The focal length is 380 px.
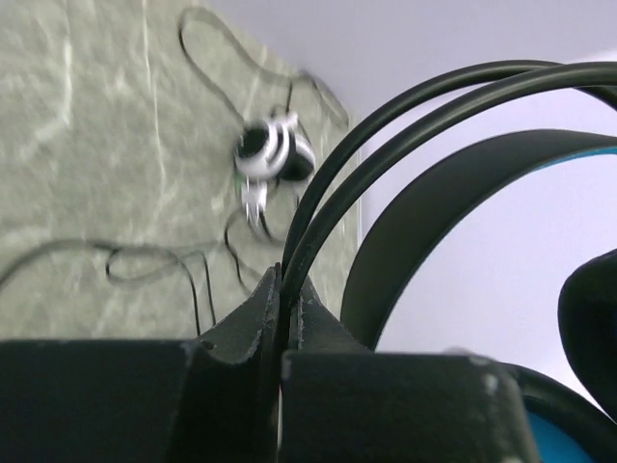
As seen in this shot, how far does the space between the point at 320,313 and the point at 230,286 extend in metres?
0.51

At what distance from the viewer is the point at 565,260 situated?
2.280ft

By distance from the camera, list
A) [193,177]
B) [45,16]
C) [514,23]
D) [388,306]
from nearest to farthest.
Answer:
1. [388,306]
2. [45,16]
3. [193,177]
4. [514,23]

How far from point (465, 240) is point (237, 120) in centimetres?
53.5

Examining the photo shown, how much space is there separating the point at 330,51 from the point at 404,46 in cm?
13.8

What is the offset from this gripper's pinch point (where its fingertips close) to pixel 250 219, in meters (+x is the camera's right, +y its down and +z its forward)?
(-0.086, -0.041, 0.461)

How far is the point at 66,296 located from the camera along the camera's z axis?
409 mm

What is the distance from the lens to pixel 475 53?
70.8 centimetres

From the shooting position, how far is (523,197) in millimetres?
754

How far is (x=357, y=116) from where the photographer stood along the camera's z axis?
95.2cm

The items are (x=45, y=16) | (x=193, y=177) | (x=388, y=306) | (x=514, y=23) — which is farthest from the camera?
(x=514, y=23)

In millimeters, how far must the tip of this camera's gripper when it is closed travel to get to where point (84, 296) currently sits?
372

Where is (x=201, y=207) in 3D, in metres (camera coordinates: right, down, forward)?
(-0.157, -0.039, 0.559)

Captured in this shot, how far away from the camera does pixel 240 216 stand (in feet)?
2.03

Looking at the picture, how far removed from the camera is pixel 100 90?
45.7 centimetres

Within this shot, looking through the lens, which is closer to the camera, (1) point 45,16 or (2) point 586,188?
(1) point 45,16

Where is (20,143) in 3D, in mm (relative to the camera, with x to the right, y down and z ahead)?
(-298, -94, 388)

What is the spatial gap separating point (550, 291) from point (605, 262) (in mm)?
633

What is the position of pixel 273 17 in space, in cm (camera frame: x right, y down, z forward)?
(-5.7, -36.4, 63.0)

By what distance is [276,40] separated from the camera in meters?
0.69

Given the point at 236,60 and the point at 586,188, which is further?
the point at 586,188

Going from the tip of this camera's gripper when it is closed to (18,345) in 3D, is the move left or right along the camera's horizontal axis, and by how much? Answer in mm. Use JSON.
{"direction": "left", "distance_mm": 20}

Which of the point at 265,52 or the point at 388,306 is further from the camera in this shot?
the point at 265,52

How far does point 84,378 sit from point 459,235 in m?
0.87

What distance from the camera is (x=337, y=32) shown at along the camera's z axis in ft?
2.17

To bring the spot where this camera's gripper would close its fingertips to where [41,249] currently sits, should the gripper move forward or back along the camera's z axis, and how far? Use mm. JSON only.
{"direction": "forward", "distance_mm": 246}

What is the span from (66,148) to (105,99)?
8.2 cm
